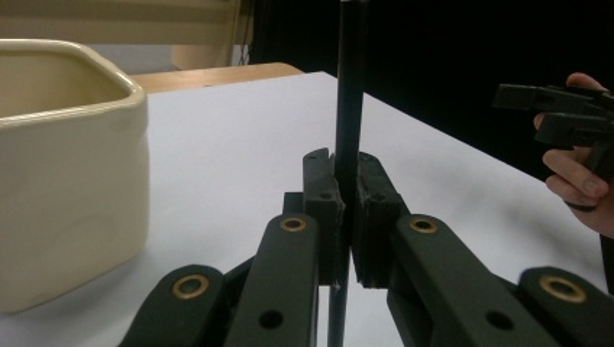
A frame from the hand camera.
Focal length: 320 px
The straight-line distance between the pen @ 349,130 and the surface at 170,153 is 251 millimeters.
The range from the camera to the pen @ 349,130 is 85 millimeters.
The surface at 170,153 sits 294 millimeters from the camera.
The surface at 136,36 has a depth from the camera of 1486 millimeters.
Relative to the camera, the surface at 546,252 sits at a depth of 324 millimeters.
